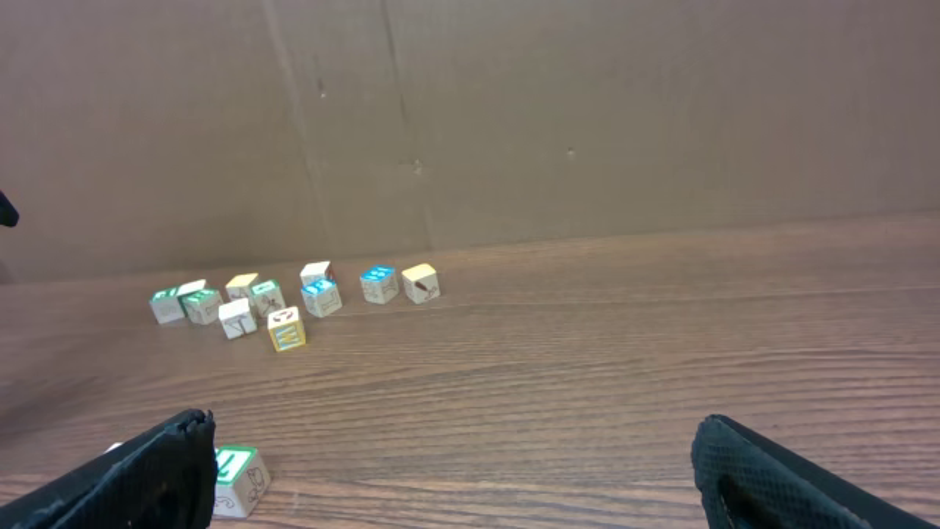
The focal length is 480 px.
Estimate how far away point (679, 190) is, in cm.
57.7
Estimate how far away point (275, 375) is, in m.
0.442
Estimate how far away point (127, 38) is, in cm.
60.9
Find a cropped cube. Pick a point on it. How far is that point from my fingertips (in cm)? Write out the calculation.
Where the fingertips would meet: pixel (464, 438), depth: about 9.5 cm
Cropped cube: pixel (379, 281), depth: about 52.8 cm
Ahead = object depth - fingertip depth = 52.8 - 9.5 = 43.3 cm
Right of the fingertips: about -9.5 cm
Down from the fingertips: about -1.4 cm
Distance = sqrt(ahead^2 + right^2 + down^2) = sqrt(43.3^2 + (-9.5)^2 + (-1.4)^2) = 44.4 cm
